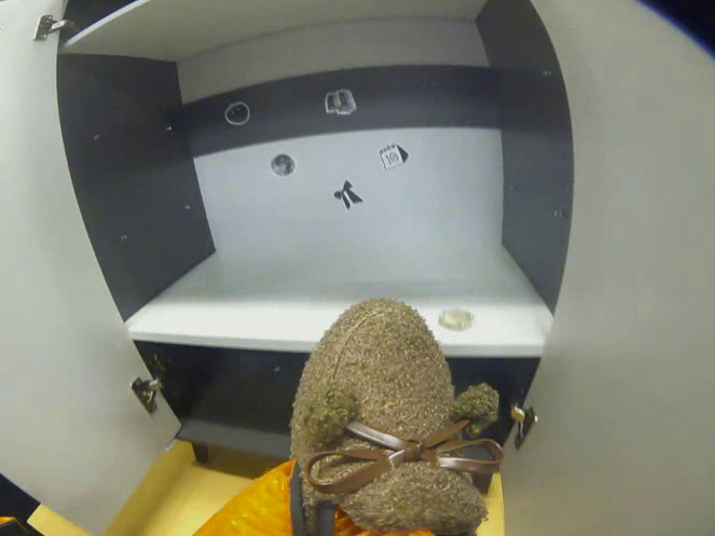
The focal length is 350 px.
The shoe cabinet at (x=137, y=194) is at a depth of 39.8 cm.
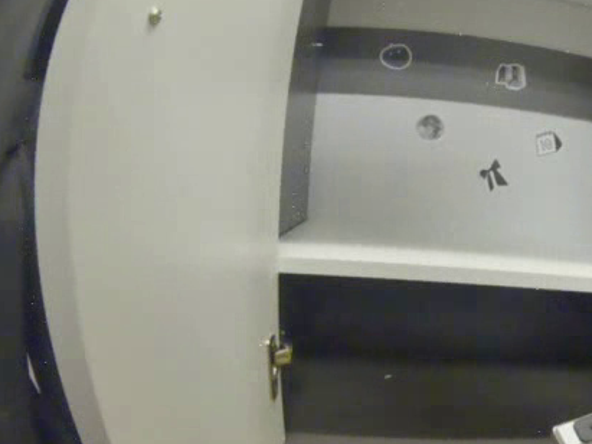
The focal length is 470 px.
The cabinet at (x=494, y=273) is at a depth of 33.8 cm.
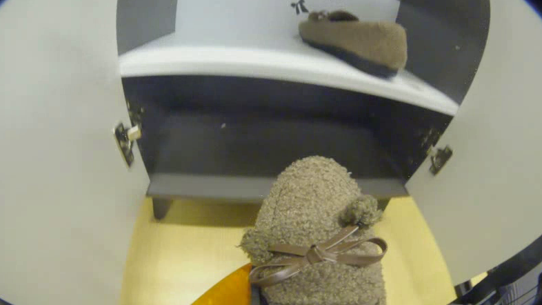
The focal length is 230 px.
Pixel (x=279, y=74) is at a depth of 20.4 cm.
